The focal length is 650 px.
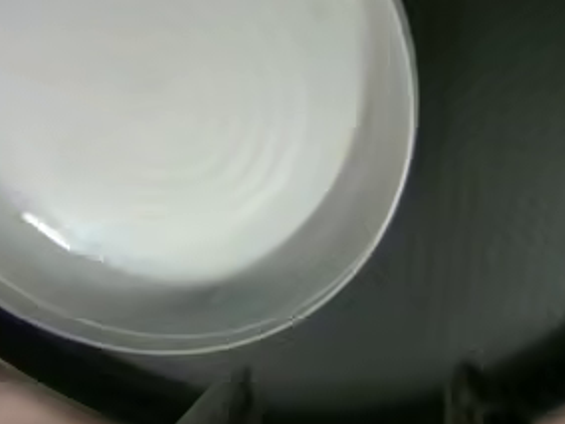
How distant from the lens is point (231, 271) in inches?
9.73

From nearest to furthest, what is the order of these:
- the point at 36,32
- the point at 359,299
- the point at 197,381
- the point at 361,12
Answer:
the point at 361,12 < the point at 36,32 < the point at 359,299 < the point at 197,381

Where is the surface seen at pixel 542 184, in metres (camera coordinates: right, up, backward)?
(0.089, 0.009, -0.213)

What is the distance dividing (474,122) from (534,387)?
0.110 m

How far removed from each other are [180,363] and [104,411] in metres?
0.042

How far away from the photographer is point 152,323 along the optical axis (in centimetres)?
26.2

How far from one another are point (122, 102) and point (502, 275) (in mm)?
148

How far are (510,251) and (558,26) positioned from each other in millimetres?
81

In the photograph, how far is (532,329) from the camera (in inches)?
9.46

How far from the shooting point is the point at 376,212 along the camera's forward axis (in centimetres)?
22.5

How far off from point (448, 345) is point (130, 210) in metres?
0.132

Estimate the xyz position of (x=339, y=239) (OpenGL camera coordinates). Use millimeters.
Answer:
(21, -10, -233)

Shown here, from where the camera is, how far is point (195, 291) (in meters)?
0.255

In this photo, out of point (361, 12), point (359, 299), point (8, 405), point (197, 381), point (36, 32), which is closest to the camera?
point (361, 12)

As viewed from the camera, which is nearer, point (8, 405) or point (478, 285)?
point (478, 285)

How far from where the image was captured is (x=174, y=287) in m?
0.256

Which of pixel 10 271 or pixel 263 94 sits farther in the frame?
pixel 10 271

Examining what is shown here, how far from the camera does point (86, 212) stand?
251 millimetres

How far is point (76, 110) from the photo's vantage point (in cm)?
23.1

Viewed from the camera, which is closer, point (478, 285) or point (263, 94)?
point (263, 94)

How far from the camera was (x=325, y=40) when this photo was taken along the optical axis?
20.3 centimetres

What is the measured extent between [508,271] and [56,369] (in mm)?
192

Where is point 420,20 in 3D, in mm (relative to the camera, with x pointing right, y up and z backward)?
(44, 60, -197)
